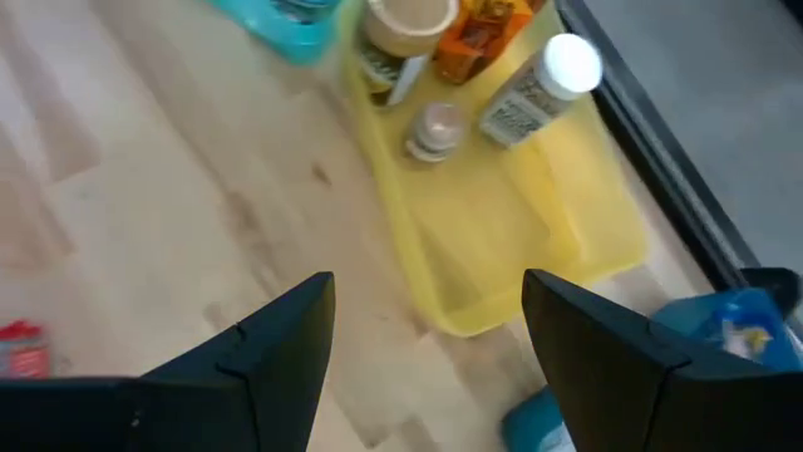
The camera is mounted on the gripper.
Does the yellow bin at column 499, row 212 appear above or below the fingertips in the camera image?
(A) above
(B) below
A
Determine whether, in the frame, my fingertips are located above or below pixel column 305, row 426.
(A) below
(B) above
B
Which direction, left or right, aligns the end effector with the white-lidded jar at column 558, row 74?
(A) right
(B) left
A
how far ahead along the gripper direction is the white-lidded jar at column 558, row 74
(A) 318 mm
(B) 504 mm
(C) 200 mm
C
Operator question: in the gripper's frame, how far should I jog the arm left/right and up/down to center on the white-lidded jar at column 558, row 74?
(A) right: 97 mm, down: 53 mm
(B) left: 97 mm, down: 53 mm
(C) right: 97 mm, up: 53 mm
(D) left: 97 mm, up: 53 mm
C
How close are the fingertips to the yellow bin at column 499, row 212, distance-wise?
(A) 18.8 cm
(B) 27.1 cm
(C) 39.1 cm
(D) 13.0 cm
B
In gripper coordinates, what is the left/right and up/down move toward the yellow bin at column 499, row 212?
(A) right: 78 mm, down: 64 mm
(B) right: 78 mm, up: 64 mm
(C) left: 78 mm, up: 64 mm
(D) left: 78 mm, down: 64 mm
A
